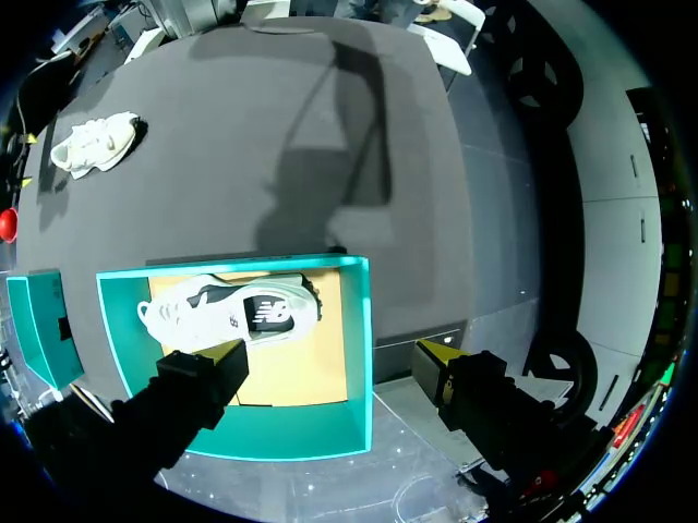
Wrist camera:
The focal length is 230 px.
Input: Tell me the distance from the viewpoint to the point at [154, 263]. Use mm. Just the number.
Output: 324
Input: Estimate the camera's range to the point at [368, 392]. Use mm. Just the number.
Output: 255
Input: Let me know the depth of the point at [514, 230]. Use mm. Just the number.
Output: 1362
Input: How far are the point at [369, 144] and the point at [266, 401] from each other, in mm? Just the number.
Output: 515
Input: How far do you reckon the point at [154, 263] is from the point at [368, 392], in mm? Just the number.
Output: 415
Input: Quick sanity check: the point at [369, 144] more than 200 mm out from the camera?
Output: yes
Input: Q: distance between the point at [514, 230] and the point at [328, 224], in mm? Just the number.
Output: 1662
